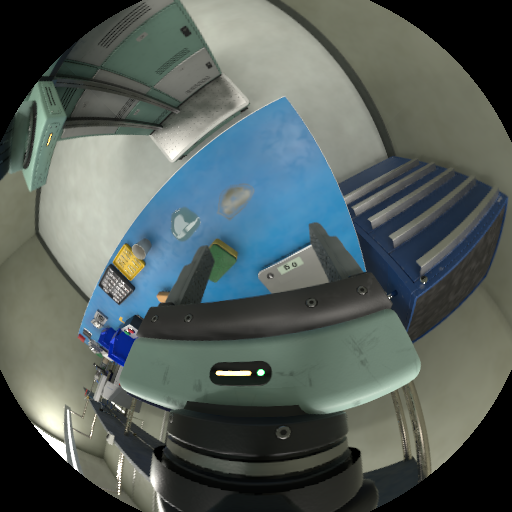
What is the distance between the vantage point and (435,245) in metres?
0.27

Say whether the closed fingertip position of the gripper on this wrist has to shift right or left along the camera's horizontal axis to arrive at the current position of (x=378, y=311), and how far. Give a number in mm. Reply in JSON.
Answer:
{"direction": "right", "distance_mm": 40}

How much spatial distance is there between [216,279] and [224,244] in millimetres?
91

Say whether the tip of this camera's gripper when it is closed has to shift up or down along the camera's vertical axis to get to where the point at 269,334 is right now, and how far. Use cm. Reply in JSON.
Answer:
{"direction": "down", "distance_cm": 3.7}

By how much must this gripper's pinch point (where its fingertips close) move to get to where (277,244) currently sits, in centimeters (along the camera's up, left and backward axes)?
(1.5, -4.6, -22.7)

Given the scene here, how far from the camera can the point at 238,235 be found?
36.8cm

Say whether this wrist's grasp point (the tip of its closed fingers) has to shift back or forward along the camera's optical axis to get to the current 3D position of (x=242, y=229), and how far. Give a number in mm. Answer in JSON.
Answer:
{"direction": "forward", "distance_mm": 208}

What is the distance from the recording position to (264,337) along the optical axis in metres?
0.05

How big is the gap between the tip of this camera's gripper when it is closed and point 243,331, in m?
0.10

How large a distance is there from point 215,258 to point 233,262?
4.1 cm

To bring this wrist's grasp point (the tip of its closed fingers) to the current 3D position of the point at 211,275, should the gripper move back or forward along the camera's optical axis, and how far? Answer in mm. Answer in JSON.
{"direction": "forward", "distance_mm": 239}

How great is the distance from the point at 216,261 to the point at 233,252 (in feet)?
0.14

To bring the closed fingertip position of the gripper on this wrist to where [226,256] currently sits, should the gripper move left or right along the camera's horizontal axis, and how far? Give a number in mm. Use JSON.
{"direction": "left", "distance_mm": 66}

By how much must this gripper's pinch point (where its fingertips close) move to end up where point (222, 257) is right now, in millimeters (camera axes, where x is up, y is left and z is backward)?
(-15, 75, -210)

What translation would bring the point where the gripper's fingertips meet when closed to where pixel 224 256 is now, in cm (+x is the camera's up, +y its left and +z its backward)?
(-1.3, 7.1, -20.8)

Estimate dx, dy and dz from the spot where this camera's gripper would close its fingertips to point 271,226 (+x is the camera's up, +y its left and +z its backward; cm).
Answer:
(5.1, -3.0, -20.3)

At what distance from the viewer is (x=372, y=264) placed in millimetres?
509

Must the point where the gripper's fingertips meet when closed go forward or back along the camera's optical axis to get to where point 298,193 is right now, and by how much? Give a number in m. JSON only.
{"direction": "forward", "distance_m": 0.161}

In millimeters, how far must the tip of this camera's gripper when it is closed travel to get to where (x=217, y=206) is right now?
217

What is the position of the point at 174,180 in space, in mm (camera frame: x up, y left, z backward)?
(156, 169, -297)
